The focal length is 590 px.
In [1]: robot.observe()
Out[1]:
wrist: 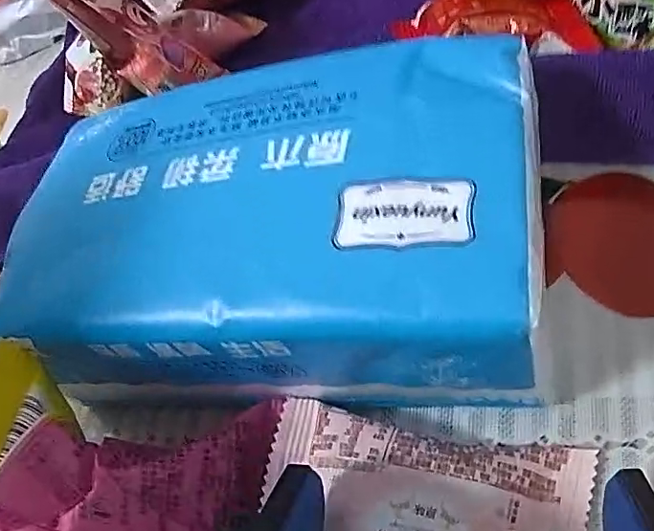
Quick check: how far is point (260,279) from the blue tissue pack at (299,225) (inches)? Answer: 0.5
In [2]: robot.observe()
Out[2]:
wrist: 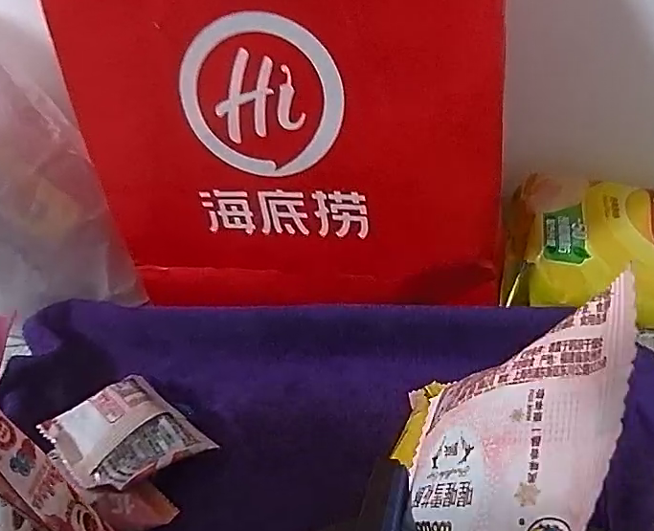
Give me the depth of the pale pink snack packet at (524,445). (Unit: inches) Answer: 3.3
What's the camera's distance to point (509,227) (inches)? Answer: 14.1
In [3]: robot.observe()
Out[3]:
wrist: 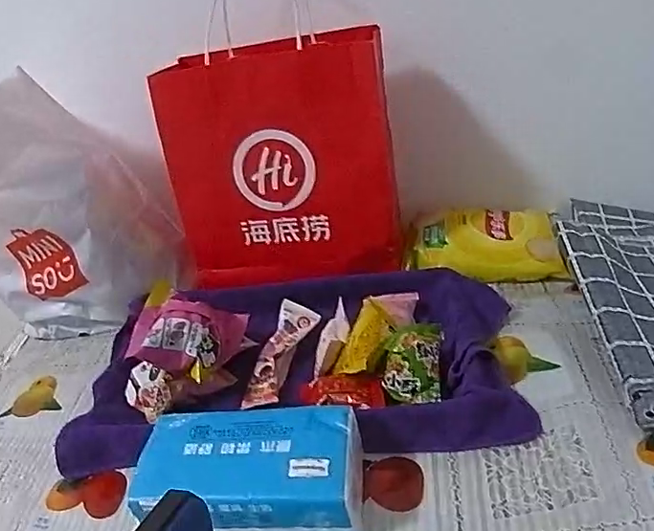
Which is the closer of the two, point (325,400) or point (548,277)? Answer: point (325,400)
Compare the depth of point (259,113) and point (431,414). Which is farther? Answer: point (259,113)
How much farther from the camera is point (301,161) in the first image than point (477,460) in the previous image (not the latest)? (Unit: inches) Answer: 1.6
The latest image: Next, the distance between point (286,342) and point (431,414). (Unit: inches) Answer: 6.9
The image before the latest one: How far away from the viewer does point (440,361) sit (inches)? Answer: 12.3
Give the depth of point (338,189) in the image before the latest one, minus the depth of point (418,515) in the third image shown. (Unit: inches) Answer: -3.5
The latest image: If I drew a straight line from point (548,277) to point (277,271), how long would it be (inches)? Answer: 11.6
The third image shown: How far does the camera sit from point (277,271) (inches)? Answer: 25.0
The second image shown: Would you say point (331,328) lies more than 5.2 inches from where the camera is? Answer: yep
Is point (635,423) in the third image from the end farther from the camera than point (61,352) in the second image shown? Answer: nope
